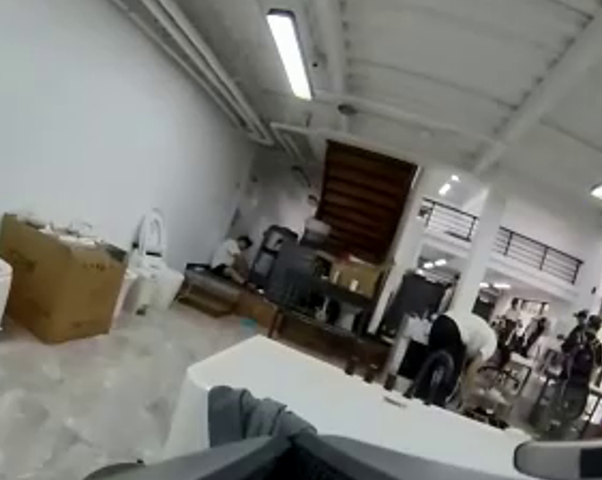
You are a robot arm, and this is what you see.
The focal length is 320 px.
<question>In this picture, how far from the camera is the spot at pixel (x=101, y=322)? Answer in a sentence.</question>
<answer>The depth of the spot at pixel (x=101, y=322) is 6.5 feet.</answer>
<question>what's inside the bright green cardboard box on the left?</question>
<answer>the box is brown, not green</answer>
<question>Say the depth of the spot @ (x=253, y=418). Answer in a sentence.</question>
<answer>The camera is separated from the spot @ (x=253, y=418) by 2.5 feet.</answer>
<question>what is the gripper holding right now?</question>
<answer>nothing that i can see</answer>
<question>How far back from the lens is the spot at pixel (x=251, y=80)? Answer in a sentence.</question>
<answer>Seen from the camera, the spot at pixel (x=251, y=80) lies at a depth of 12.3 feet.</answer>
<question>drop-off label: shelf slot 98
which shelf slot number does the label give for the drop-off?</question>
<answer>the label says shelf slot 98.</answer>
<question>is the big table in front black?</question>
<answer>no, the table is white.</answer>
